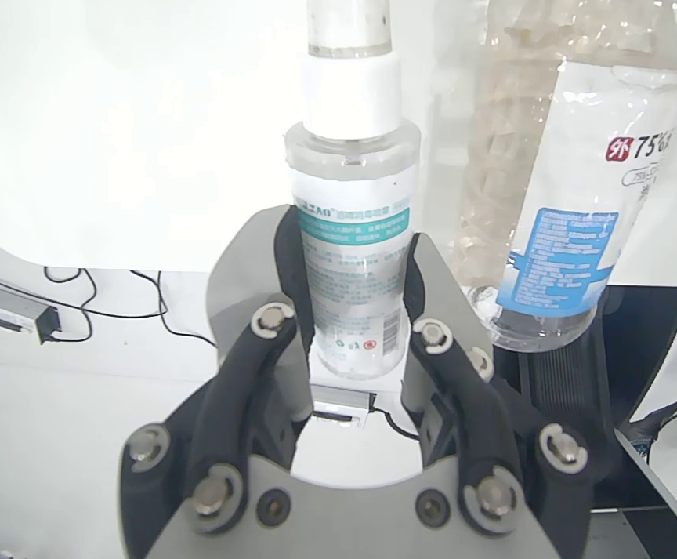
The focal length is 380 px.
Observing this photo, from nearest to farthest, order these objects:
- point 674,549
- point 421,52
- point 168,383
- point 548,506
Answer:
point 548,506 < point 421,52 < point 674,549 < point 168,383

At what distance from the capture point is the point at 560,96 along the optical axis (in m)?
0.10

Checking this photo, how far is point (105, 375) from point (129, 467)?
1.63 metres

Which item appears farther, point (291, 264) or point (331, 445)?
point (331, 445)

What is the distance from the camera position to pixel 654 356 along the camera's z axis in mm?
613

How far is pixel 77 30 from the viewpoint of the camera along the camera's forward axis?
0.498 feet

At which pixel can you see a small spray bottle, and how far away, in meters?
(350,170), 0.096 meters

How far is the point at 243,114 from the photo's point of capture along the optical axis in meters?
0.17

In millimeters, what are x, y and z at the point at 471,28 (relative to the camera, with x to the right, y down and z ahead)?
(53, -100, 136)

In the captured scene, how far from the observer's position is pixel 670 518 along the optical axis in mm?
565

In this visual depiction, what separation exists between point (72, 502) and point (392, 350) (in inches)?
116.73

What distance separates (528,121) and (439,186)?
0.07m

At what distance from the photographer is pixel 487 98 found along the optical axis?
0.13 meters

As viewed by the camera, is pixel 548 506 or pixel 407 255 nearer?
pixel 548 506

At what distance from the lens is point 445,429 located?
82 millimetres

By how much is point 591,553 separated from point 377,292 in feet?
2.50

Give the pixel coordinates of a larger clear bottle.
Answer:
(575, 139)

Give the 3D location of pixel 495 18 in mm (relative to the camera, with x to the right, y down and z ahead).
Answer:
(56, -93, 121)

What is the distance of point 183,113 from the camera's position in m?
0.17
